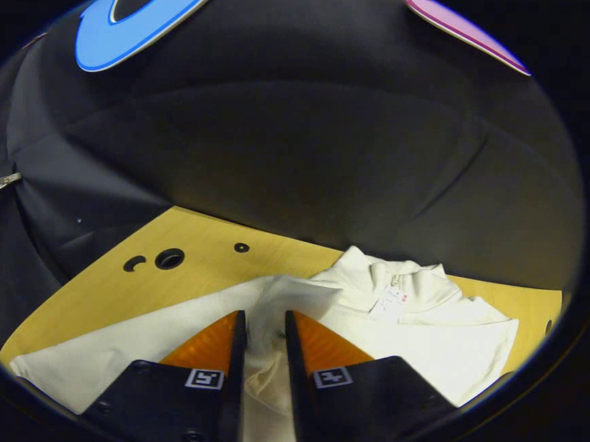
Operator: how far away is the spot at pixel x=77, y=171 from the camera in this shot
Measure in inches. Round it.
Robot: 12 in.
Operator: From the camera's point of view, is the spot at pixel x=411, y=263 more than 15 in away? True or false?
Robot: False.
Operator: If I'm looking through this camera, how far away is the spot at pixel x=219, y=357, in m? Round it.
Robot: 0.09 m.
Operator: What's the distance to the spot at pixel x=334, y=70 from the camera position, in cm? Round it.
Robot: 13 cm.
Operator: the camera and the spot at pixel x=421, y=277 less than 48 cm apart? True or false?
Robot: True.
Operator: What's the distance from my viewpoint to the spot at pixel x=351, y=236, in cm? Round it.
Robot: 31 cm.
